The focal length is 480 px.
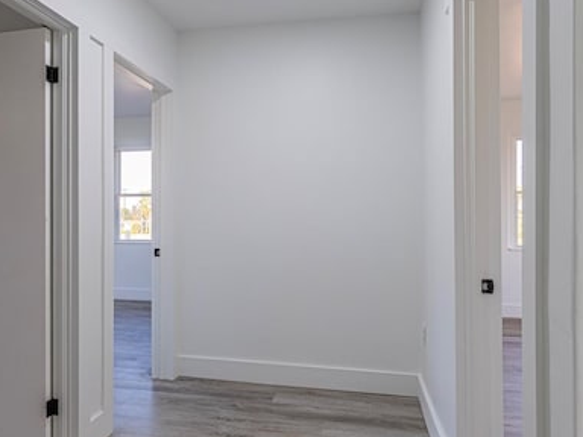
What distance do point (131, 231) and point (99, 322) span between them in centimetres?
426

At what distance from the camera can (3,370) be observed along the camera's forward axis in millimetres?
2134

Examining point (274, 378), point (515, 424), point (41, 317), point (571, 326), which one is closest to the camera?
point (571, 326)

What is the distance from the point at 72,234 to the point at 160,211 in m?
1.18

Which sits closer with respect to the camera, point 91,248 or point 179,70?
point 91,248

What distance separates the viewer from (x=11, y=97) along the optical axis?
2131 mm

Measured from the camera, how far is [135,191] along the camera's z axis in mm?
6441

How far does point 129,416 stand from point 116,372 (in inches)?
32.1

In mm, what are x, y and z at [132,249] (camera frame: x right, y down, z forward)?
(-2180, 426, 6404)

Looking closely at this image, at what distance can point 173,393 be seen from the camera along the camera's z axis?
3.08m

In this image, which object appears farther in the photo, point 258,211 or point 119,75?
point 119,75

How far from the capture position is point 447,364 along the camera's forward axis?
7.23 feet

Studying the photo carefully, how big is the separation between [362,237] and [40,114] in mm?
2092

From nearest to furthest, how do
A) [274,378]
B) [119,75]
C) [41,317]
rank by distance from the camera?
[41,317] → [274,378] → [119,75]

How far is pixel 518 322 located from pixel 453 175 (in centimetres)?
452

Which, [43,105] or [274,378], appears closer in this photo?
[43,105]

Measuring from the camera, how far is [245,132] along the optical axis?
3.40 metres

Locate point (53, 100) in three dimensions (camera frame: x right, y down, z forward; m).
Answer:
(-1.12, -0.55, 2.16)

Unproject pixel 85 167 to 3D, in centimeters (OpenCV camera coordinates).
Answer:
(-100, -25, 224)

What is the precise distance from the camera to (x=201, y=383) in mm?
3310

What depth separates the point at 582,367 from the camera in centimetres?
87

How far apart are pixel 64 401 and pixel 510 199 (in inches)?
214

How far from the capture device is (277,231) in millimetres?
3375
